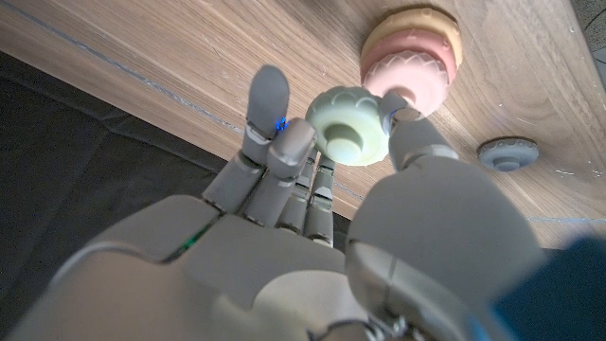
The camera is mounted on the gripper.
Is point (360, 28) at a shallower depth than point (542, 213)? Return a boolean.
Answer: true
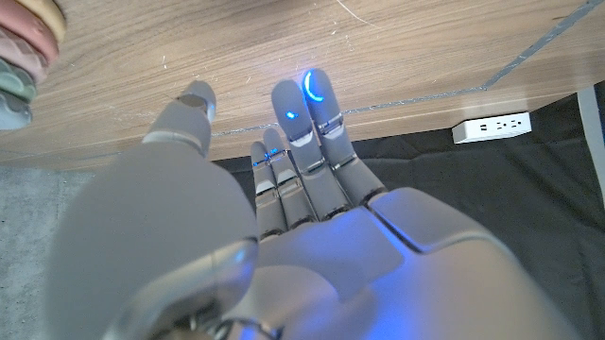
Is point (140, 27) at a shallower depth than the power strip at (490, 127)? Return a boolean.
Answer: true
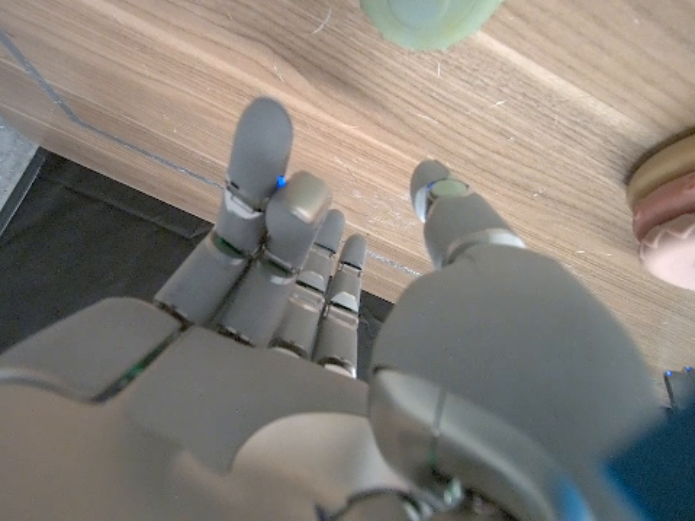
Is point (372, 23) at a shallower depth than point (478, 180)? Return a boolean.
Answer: true
